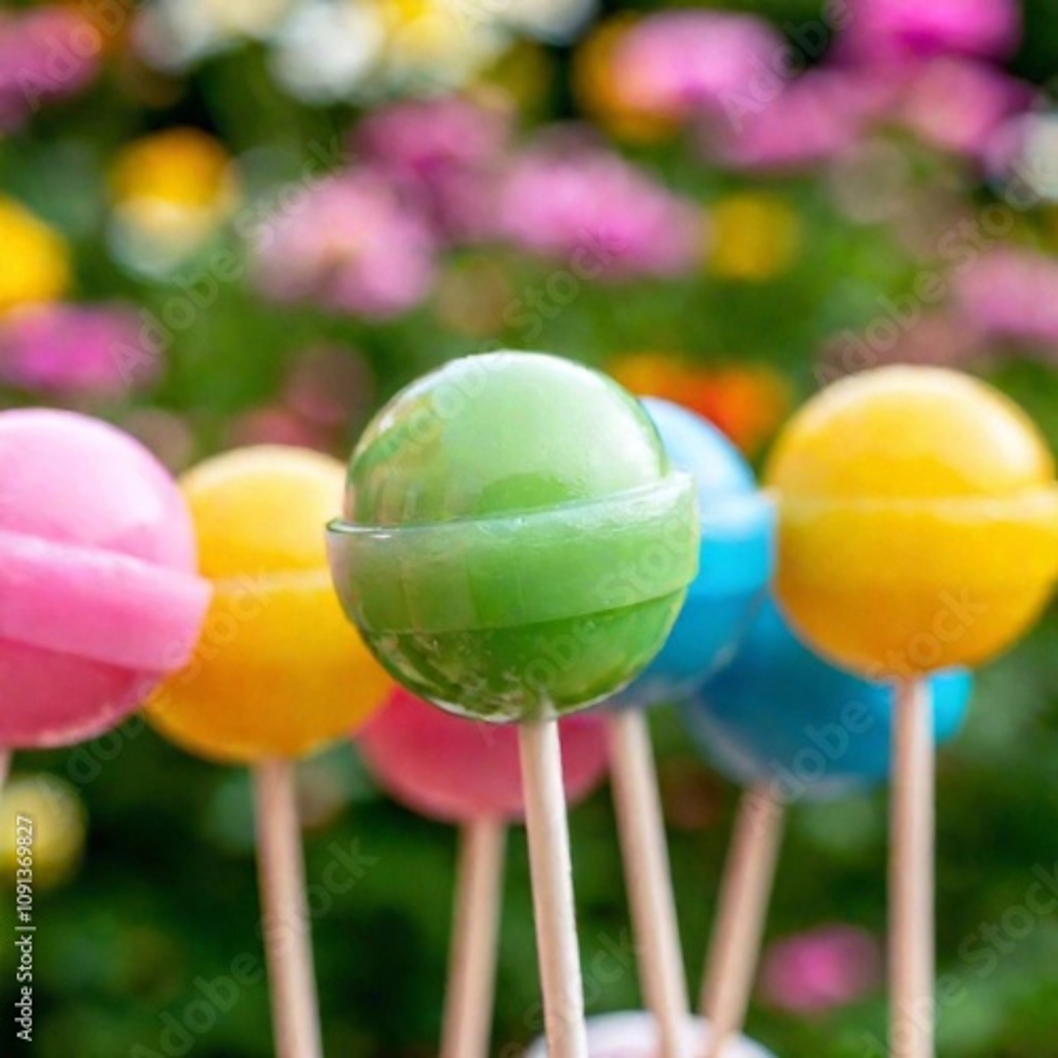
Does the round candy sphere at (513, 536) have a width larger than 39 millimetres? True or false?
False
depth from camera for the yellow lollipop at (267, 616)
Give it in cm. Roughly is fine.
Somewhere near 25 centimetres.
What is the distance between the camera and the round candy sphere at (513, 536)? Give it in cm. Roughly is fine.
21 centimetres or so.
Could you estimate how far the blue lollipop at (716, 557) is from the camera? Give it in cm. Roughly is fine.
I'd estimate 25 centimetres.
